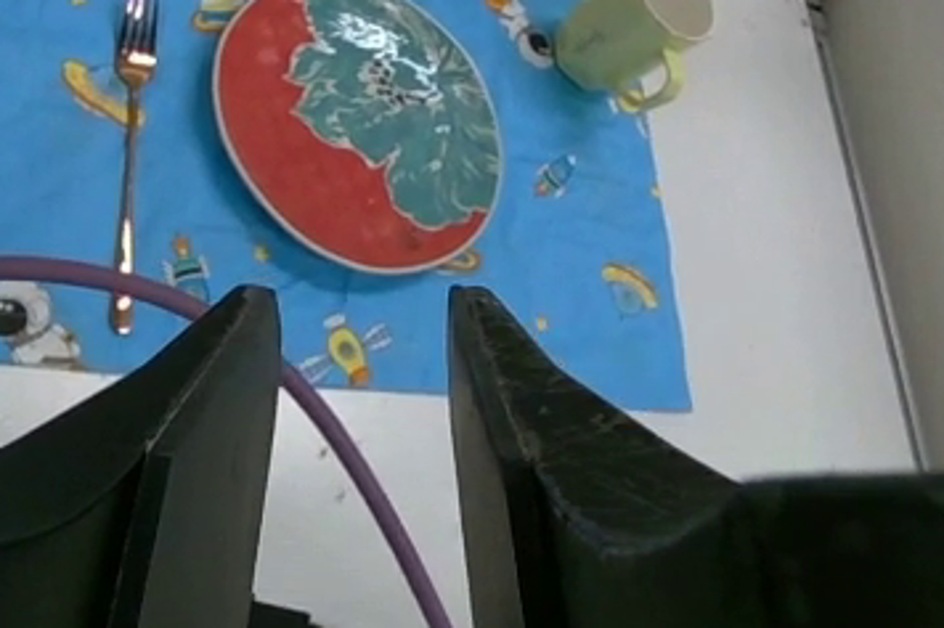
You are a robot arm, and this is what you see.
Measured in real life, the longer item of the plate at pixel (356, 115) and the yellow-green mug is the plate.
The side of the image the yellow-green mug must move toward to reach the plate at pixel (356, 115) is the left.
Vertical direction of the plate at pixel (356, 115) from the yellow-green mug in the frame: down
